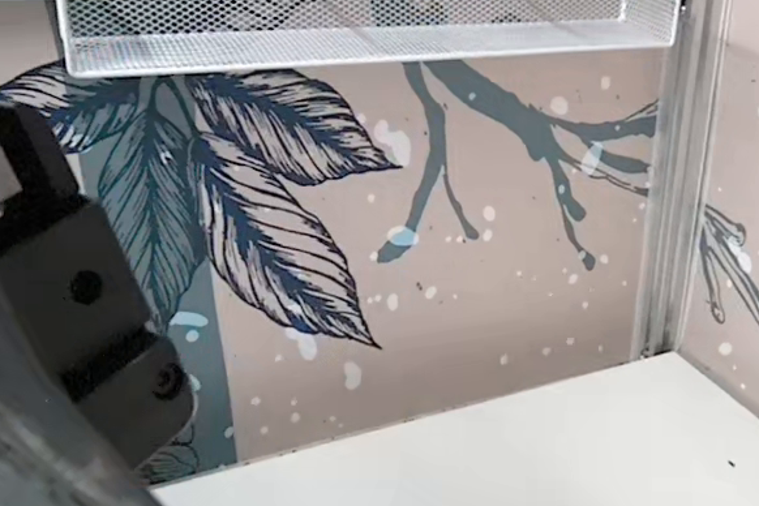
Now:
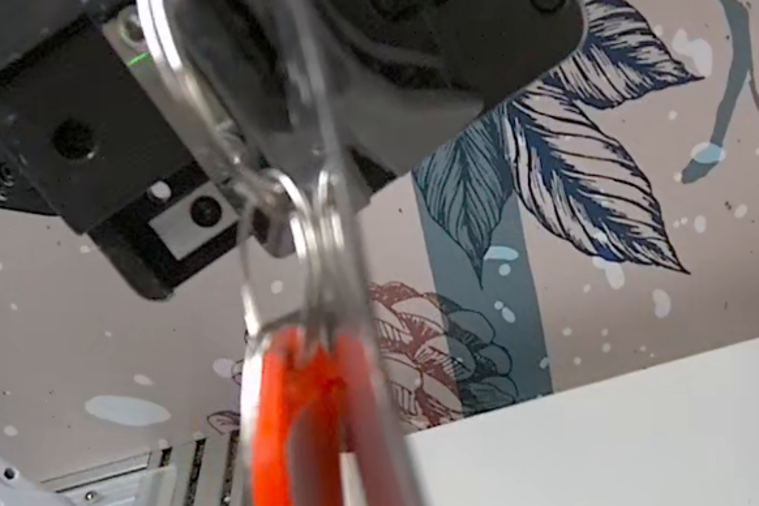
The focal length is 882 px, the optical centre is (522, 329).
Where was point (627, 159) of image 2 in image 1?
[326, 236]
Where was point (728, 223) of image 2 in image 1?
[418, 303]
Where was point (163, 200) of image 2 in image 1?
moved
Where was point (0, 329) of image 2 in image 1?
out of view
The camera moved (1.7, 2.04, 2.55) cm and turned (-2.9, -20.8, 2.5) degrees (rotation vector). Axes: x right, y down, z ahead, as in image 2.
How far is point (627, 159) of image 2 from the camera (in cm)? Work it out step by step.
In image 1: (326, 236)
Lens distortion: small, but non-square pixels can throw off triangulation
Depth by eye ≈ 74.8 cm
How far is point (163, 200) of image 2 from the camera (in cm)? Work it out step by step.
In image 1: it moved, so can't triangulate
Depth by eye ≈ 16.5 cm
